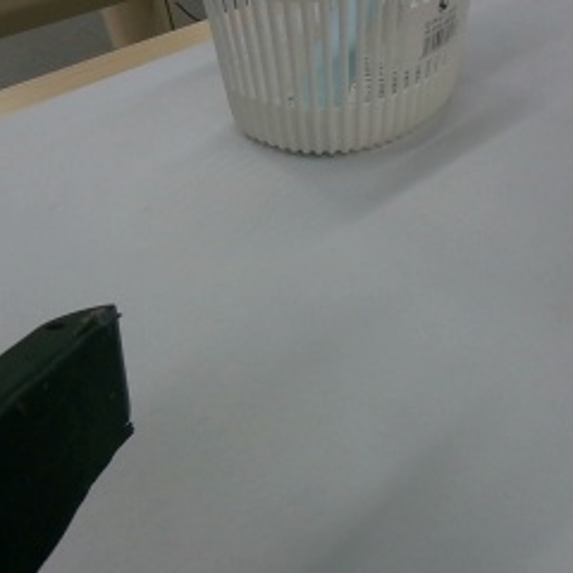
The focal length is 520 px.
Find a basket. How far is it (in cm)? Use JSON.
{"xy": [342, 72], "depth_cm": 24.9}
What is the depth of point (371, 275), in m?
0.23
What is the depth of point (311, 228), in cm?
25.3
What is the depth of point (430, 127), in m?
0.31
